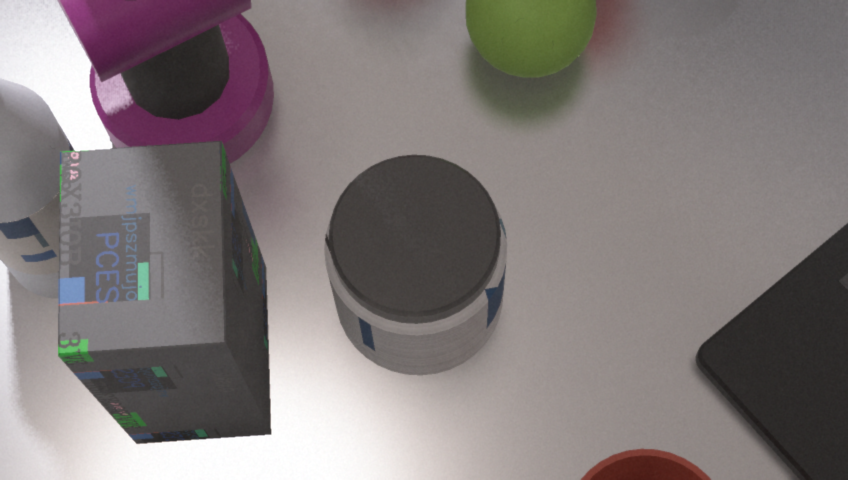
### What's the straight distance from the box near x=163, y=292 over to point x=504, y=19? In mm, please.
258

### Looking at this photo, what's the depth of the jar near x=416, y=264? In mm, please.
731

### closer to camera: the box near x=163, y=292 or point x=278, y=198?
box near x=163, y=292

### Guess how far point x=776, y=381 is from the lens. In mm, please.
799

